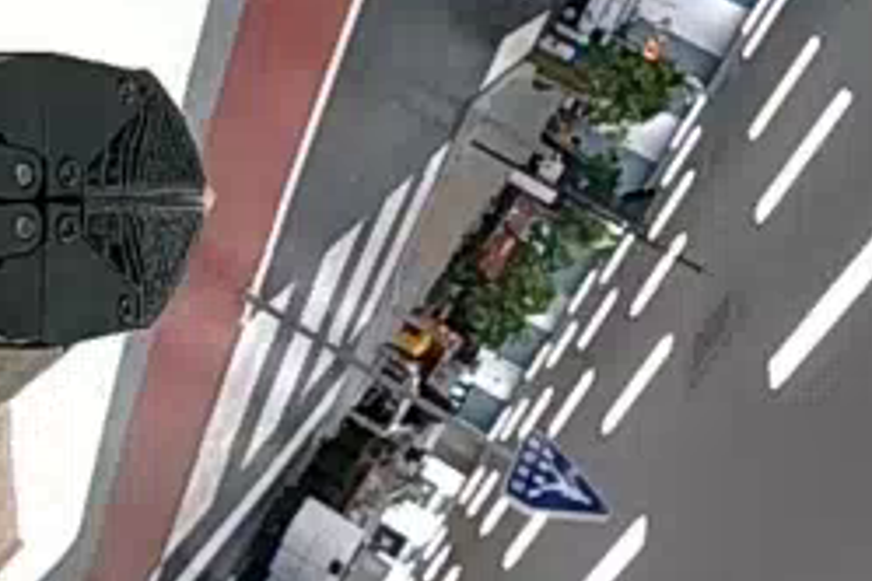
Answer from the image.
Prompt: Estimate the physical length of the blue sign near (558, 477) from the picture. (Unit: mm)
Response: 472 mm

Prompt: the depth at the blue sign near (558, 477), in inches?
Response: 137.5 in

